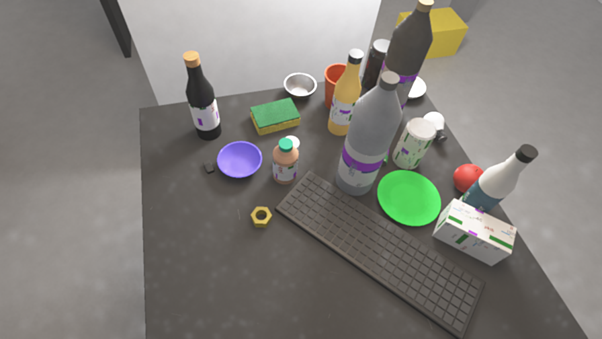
Input: Estimate the camera's range to the bottle at pixel column 201, row 99. Answer in centimeters. Answer in JSON.
Output: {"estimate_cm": 73.4}
Input: Compute the depth of the bulb at pixel column 439, row 125 in camera coordinates. Answer in centimeters. Answer in JSON.
Output: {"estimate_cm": 86.6}
Input: Please report the distance between the lens and the spot at column 413, row 128. Answer in centimeters. Answer in JSON.
Output: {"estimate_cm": 75.0}
Input: what is distance of the spot at column 409, row 224 to the camera
Answer in centimeters. Answer in JSON.
Output: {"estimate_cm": 73.8}
